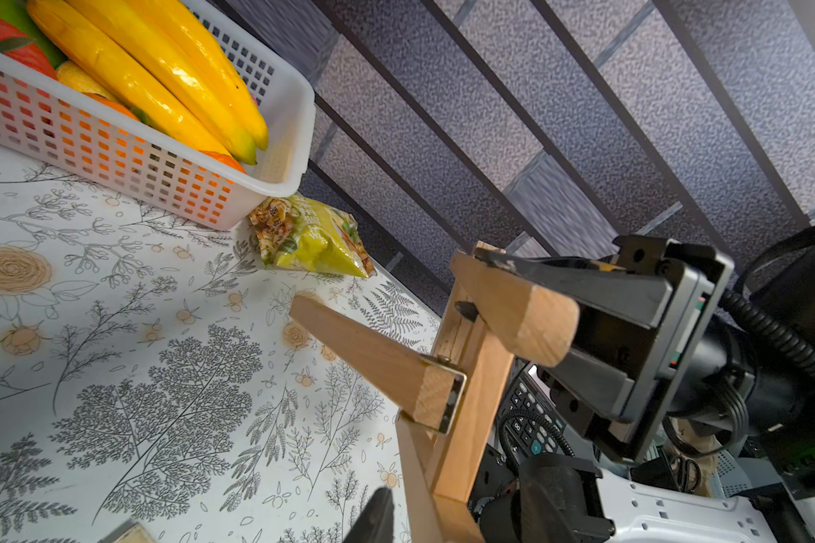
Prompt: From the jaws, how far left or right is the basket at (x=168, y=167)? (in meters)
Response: 0.248 m to the left

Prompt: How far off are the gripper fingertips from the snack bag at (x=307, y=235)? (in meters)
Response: around 0.360 m

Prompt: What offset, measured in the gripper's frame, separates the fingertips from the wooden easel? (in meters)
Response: 0.002 m to the left, 0.010 m up, 0.032 m forward

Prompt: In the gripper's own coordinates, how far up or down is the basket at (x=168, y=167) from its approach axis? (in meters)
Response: 0.053 m up

